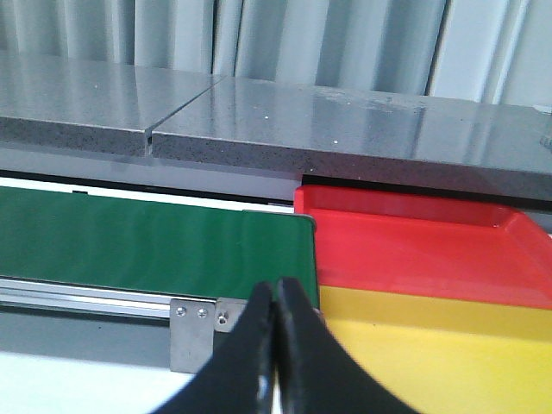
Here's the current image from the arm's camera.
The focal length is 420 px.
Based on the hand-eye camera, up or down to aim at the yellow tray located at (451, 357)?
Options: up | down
down
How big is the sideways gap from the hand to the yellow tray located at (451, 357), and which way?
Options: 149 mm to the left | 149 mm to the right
149 mm to the right
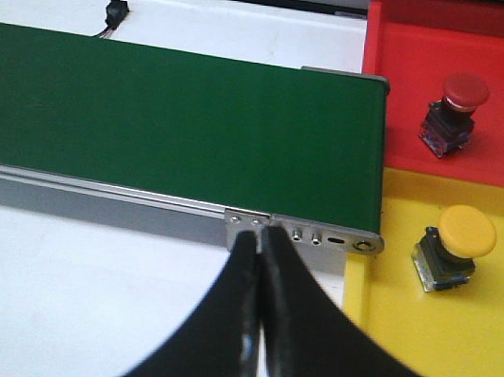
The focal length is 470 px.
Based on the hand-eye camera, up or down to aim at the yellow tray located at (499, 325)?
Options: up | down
down
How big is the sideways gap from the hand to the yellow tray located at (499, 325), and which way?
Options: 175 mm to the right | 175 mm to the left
175 mm to the right
